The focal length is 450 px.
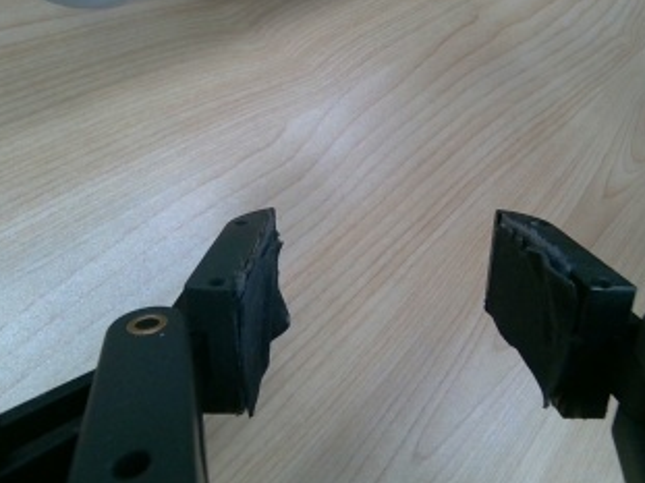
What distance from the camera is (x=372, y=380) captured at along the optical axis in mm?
166

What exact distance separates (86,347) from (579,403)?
0.132 m

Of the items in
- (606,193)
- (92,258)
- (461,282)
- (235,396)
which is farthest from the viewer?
(606,193)

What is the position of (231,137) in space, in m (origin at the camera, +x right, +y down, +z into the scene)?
(-0.036, -0.041, 0.180)

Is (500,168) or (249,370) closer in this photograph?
(249,370)

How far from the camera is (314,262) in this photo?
0.571 ft

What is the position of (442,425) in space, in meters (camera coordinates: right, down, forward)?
(0.046, 0.070, 0.169)

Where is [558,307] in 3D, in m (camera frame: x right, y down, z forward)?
(0.040, 0.011, 0.075)

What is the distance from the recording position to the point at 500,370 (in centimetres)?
18.6

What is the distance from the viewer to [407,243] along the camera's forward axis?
192mm

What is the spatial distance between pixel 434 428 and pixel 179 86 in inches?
6.51

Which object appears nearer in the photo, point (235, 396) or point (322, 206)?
point (235, 396)

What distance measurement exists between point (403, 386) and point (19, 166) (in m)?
0.153

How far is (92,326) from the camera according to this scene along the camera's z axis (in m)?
0.141

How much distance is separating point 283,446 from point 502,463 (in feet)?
0.292

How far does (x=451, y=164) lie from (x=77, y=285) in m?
0.165

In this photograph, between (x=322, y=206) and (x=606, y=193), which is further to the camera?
(x=606, y=193)

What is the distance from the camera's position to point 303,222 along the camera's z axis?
17.8cm

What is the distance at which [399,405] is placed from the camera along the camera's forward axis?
6.55 inches

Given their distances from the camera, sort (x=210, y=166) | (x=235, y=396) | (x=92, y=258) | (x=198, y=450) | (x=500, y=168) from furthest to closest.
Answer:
(x=500, y=168) > (x=210, y=166) > (x=92, y=258) > (x=235, y=396) > (x=198, y=450)

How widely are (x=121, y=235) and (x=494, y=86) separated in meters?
0.208

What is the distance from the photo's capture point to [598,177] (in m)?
0.253

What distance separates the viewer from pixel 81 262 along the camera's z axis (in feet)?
0.480
